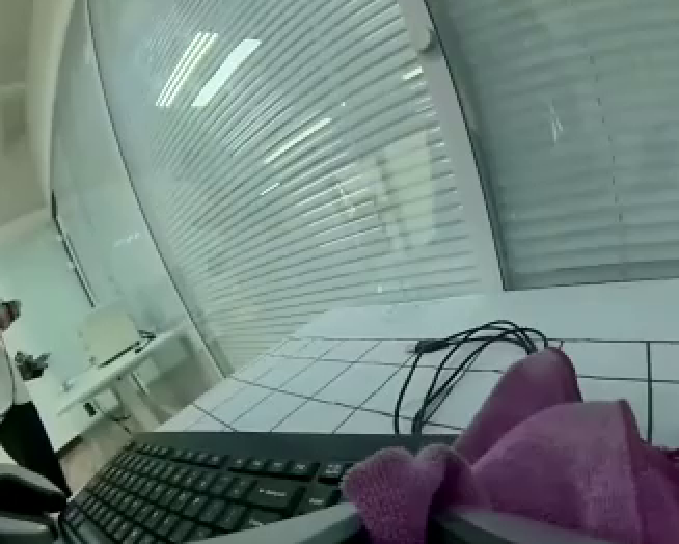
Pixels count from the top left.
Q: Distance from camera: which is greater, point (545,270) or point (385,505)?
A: point (545,270)
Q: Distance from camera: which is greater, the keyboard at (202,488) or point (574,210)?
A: point (574,210)
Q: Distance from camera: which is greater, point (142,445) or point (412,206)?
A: point (412,206)
